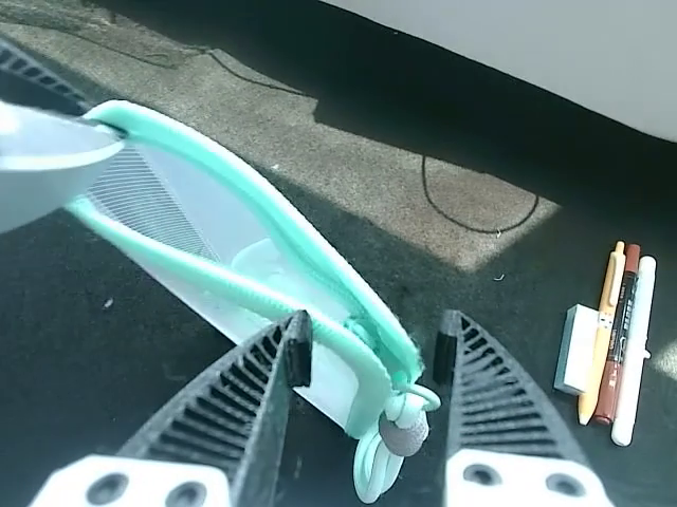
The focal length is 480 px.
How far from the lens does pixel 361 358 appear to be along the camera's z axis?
0.17 metres

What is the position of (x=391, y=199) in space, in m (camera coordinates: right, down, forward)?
(0.049, -0.039, 0.396)

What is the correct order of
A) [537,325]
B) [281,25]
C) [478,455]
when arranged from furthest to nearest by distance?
[281,25]
[537,325]
[478,455]

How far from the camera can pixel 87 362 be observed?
0.33 meters

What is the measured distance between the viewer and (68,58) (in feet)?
1.49

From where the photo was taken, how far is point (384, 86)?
45.0 cm

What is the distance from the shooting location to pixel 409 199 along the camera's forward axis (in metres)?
0.40

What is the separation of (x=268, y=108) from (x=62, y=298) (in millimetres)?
230

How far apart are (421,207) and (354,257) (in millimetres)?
72

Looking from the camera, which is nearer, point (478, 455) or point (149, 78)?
point (478, 455)

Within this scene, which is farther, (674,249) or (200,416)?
(674,249)

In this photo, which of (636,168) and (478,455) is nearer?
(478,455)

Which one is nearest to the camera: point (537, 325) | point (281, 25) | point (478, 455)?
point (478, 455)

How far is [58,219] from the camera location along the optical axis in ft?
1.24

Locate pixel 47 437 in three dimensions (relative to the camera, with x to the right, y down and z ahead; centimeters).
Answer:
(-18.0, 12.1, 30.4)

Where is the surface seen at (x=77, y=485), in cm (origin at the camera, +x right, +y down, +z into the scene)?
(-3.8, 3.6, 7.3)

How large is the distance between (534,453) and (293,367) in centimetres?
6.4

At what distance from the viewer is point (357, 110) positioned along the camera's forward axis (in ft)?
1.43

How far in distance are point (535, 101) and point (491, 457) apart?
43.3cm

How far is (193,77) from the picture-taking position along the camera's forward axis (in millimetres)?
449

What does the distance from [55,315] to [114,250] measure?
6.0 cm

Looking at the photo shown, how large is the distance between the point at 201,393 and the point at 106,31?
48.4 cm

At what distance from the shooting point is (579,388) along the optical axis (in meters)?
0.32
